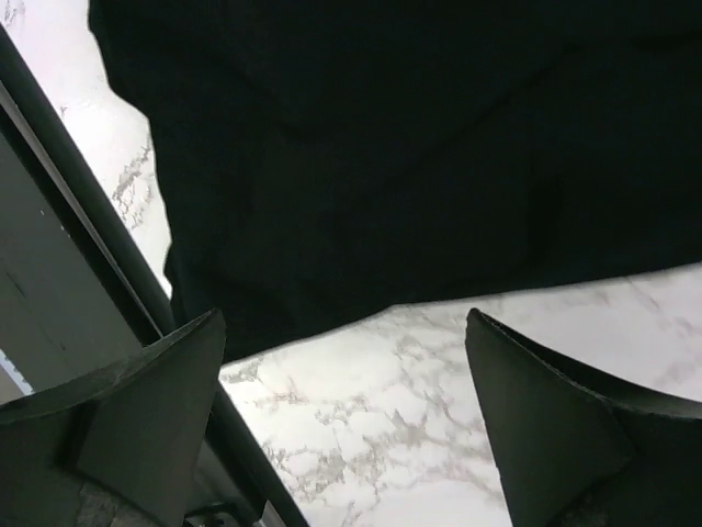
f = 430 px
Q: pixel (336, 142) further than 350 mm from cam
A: Nope
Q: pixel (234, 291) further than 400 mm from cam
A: Nope
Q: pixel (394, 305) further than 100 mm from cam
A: Yep
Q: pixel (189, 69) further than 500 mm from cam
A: Nope
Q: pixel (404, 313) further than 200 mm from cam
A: Yep
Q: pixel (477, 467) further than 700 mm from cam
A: Nope
